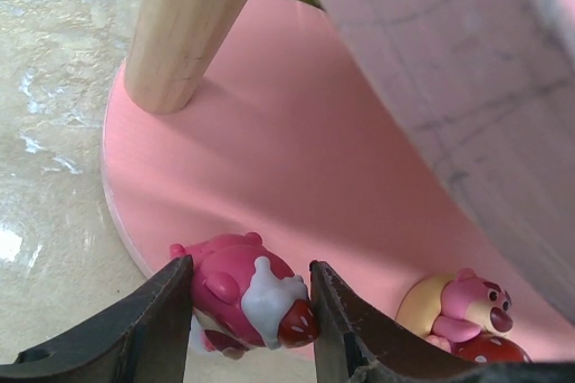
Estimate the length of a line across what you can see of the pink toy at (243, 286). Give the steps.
Physical span ≈ 3.8 cm
Edge pixels: (233, 235), (255, 346)
Span in the image = √((255 − 233)² + (346 − 235)²) = 113 px
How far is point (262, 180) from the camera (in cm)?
20.1
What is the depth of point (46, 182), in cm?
18.8
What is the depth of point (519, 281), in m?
0.259
